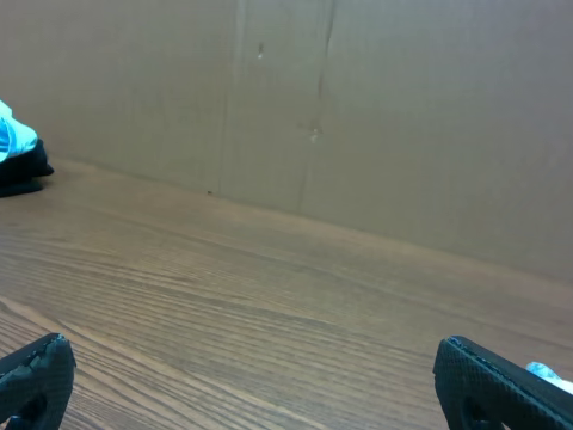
How far is point x=193, y=317 from me, looking through this camera in cm?
38.7cm
Give me the range from the camera to point x=371, y=184. (in cm)
60.9cm
Point x=193, y=317 is how far from point x=371, y=184 in cm?
34.9cm
